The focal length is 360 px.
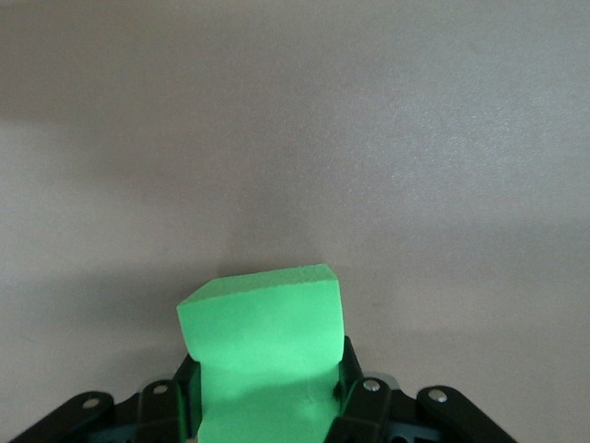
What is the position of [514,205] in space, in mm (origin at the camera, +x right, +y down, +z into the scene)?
(112, -9, 182)

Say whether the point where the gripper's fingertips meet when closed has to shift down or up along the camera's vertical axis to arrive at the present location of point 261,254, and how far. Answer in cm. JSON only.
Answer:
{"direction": "up", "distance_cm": 4.3}

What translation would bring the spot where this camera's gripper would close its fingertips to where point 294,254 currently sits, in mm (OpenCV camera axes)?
(9, -43, 24)

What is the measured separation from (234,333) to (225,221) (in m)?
0.07

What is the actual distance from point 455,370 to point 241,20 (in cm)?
21.6

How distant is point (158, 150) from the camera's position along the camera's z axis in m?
0.19

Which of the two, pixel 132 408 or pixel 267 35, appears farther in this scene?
pixel 267 35

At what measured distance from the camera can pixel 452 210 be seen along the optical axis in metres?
0.18

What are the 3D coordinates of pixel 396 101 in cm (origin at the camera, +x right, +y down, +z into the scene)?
(5.1, -6.3, 18.4)

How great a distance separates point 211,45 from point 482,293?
0.632ft

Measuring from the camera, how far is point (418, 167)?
184 millimetres

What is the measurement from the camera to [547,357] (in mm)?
183

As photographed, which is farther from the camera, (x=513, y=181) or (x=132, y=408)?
(x=513, y=181)

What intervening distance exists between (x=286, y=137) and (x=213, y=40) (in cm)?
6.5

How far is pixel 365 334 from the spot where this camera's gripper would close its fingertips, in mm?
52

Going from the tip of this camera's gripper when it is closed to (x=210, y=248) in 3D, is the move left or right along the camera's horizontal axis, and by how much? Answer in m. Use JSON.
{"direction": "left", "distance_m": 0.035}

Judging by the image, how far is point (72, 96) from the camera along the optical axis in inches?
7.59

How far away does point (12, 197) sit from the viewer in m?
0.20

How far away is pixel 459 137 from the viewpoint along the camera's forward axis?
0.18 metres

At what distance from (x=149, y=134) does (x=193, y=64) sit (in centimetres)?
4.4

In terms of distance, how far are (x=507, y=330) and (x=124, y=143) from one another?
0.740 ft

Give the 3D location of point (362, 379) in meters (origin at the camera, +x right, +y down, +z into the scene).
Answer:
(0.021, 0.051, 0.116)

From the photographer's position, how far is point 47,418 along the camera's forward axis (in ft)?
0.32

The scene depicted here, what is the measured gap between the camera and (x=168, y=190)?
7.50 inches

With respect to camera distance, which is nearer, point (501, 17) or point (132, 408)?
point (132, 408)
